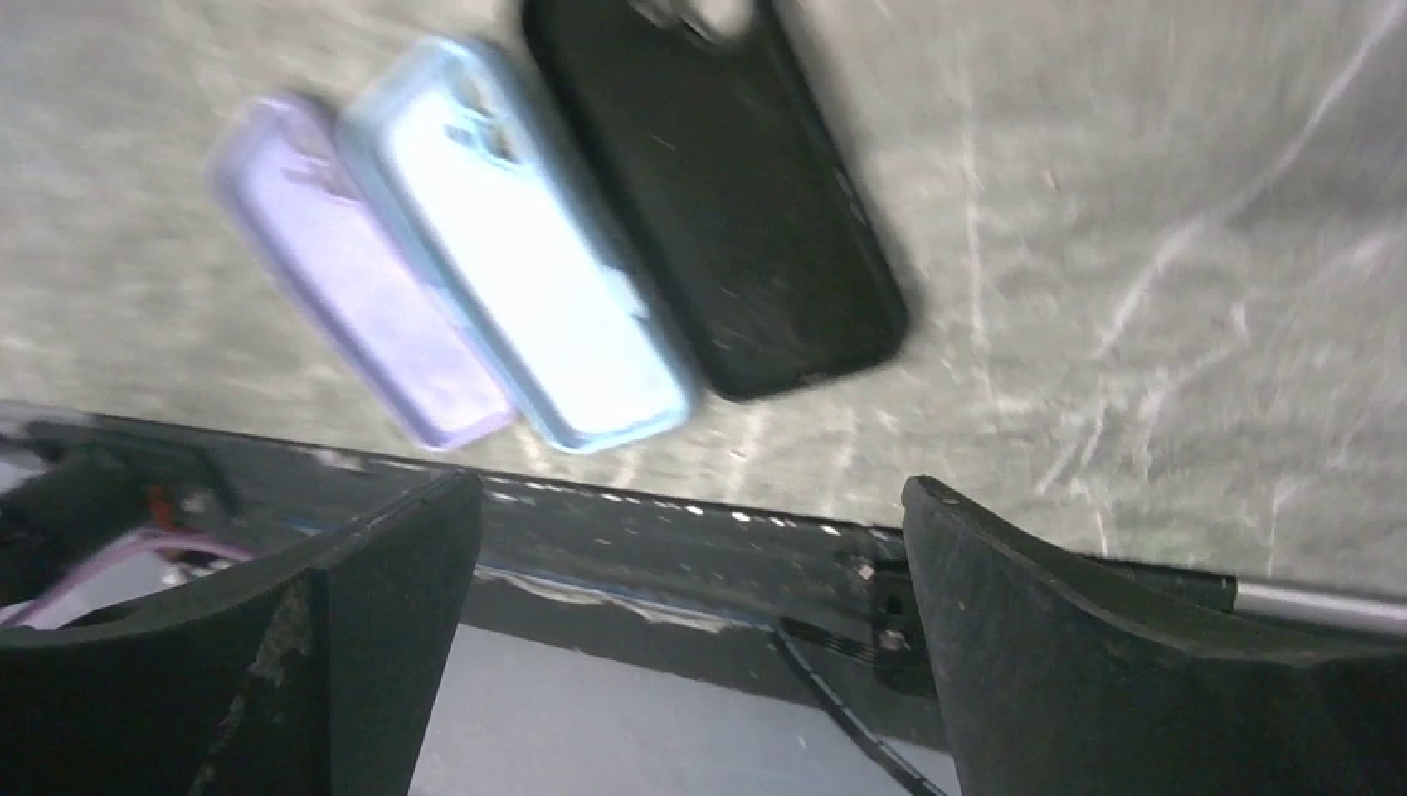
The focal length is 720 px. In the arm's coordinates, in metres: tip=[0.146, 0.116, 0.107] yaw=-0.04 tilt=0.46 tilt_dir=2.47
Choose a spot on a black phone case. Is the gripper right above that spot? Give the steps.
Black phone case: at (691, 111)
Spot straight below the gripper: (823, 278)
Error right in the picture: about -0.045 m
Error up in the picture: about 0.046 m
Picture right, in the arm's axes = (cos(yaw), sin(yaw)) = (cos(-0.04), sin(-0.04)) = (0.999, -0.040)
Picture up, in the arm's axes = (-sin(yaw), cos(yaw)) = (0.040, 0.999)
Move = error right * picture right + error up * picture up = -0.045 * (0.999, -0.040) + 0.046 * (0.040, 0.999) = (-0.043, 0.048) m
Target = tip + move = (0.146, 0.116) + (-0.043, 0.048) = (0.103, 0.164) m
Length of the move = sqrt((-0.043)^2 + 0.048^2) = 0.064 m
Lined up (within 0.02 m)? 0.064 >= 0.02, so no
